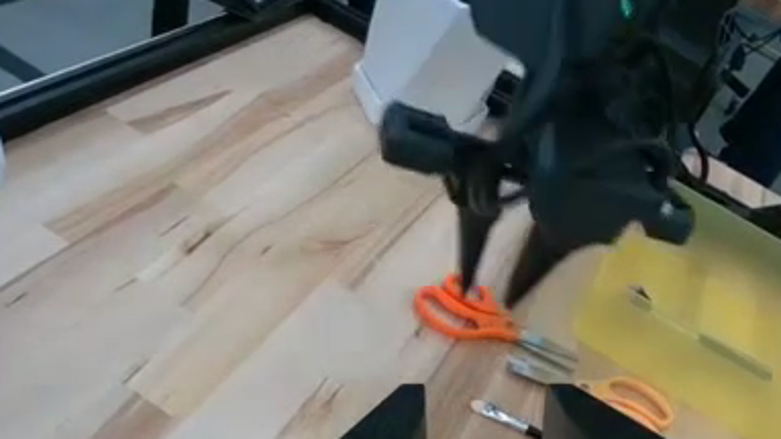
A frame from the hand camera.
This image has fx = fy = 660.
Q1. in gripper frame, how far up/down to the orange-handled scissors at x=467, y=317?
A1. 4.6 inches down.

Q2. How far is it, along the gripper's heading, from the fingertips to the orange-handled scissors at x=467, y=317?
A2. 13.6 inches.

